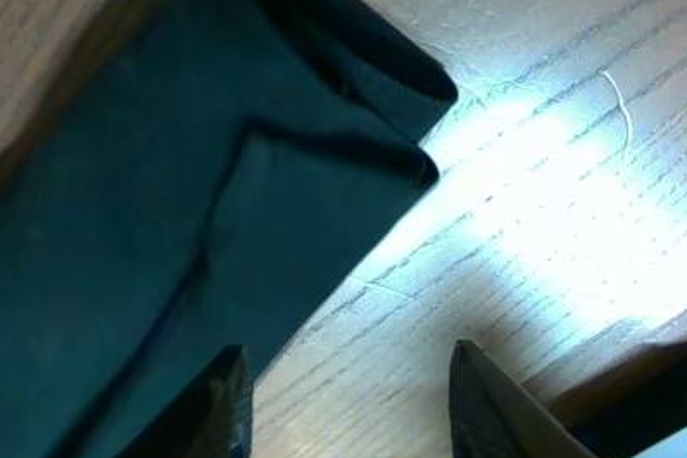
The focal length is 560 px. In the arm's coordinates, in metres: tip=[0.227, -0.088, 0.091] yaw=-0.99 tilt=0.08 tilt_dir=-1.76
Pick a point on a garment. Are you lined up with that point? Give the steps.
Garment: pixel (232, 166)
Going straight down, the gripper lands at: (332, 149)
Offset right in the image ~ -0.032 m
Offset up in the image ~ -0.005 m
Image right, in the arm's axes = (cos(yaw), sin(yaw)) = (cos(-0.99), sin(-0.99)) = (0.549, -0.836)
Image up, in the arm's axes = (-sin(yaw), cos(yaw)) = (0.836, 0.549)
Move = offset right * image right + offset up * image up = -0.032 * (0.549, -0.836) + (-0.005) * (0.836, 0.549) = (-0.022, 0.024) m
New position = tip + move = (0.227, -0.088) + (-0.022, 0.024) = (0.205, -0.064) m
Length of the move = sqrt((-0.022)**2 + 0.024**2) = 0.033 m
Lined up (within 0.02 m)? 0.033 >= 0.02, so no
